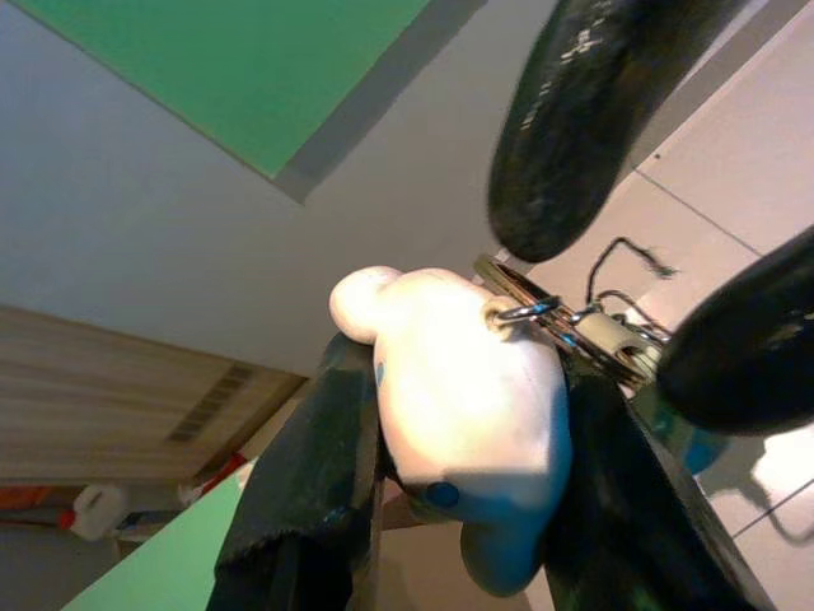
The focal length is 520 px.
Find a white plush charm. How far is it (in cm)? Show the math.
Location: (473, 401)
Opposite edges: (389, 451), (562, 379)
Apparent size = sqrt((562 - 389)^2 + (451 - 379)^2) = 187 px
Actual size ≈ 2.4 cm
Distance from the camera = focal length * actual size / apparent size = 520 * 2.4 / 187 = 6.7 cm
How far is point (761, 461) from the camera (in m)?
0.76
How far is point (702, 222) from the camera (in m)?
0.88
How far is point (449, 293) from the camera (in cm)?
7.1
